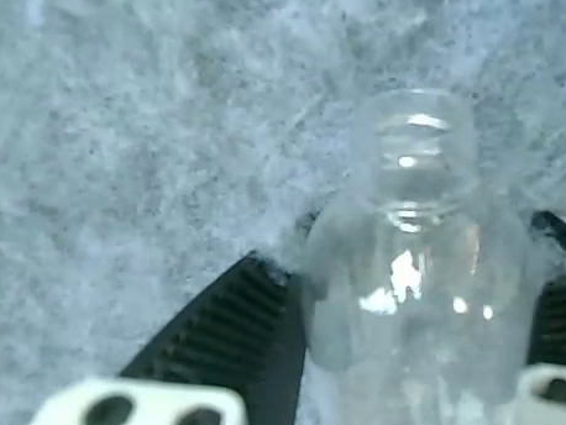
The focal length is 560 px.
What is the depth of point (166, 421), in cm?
7.0
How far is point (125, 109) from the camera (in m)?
0.105
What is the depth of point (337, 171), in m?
0.110
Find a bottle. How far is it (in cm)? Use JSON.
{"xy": [418, 329], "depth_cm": 10.6}
